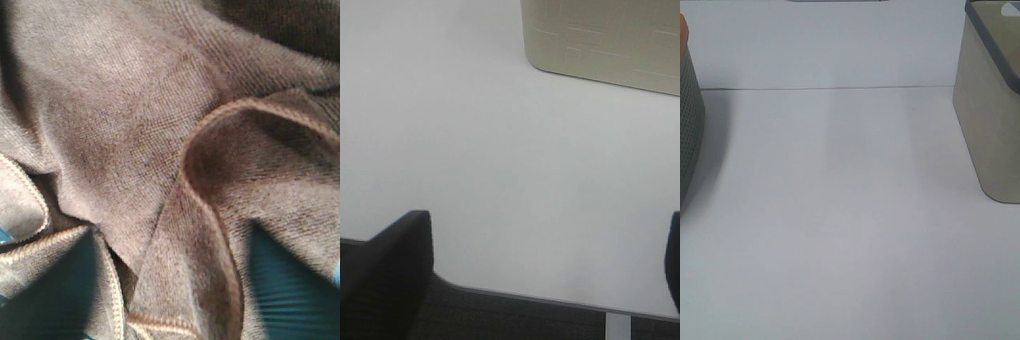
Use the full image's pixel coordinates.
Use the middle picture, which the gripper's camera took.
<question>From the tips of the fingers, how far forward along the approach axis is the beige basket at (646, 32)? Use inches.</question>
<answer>~11.9 in</answer>
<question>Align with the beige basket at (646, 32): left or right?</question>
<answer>right</answer>
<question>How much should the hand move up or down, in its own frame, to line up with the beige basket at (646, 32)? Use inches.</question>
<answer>1.1 in up</answer>
